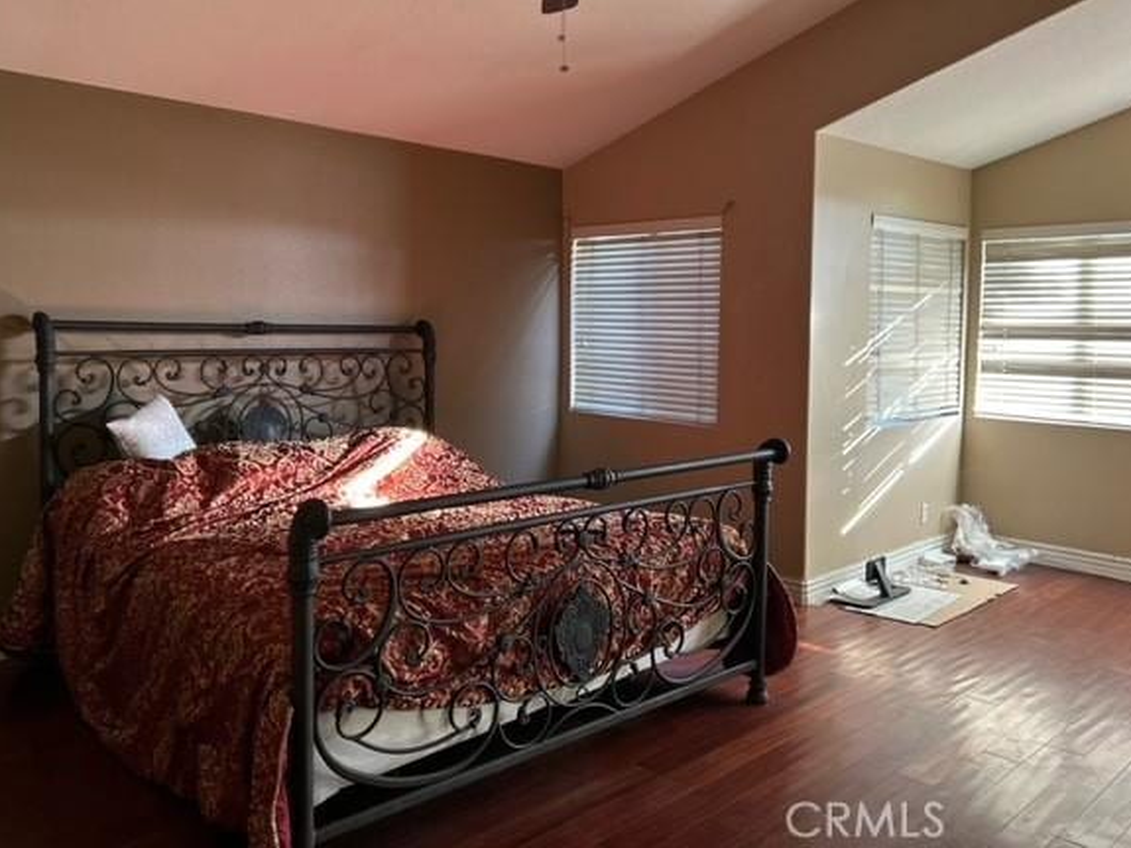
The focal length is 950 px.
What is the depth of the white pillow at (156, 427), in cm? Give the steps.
Edges: (119, 450), (180, 416)
Physical size ~ 27.8 cm
Apparent size = sqrt((180 - 119)**2 + (450 - 416)**2) = 70 px
Depth = focal length * physical size / apparent size = 950 * 27.8 / 70 = 377.3 cm
